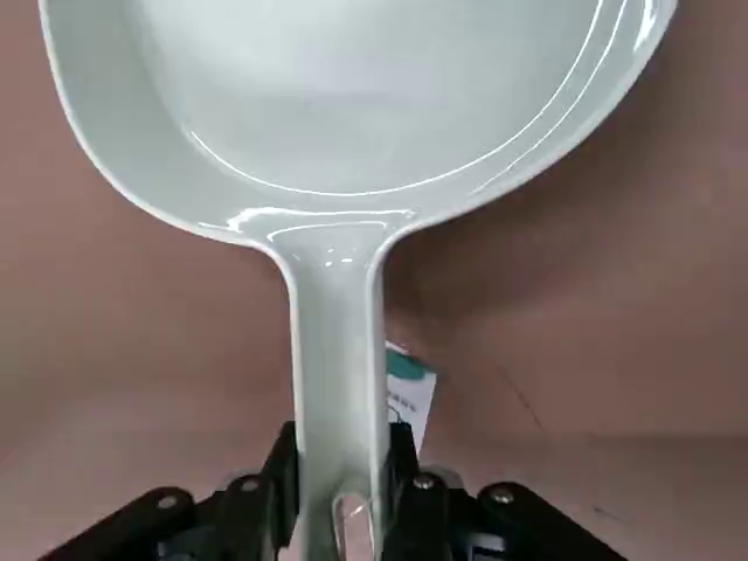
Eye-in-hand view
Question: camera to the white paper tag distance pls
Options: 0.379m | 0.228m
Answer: 0.228m

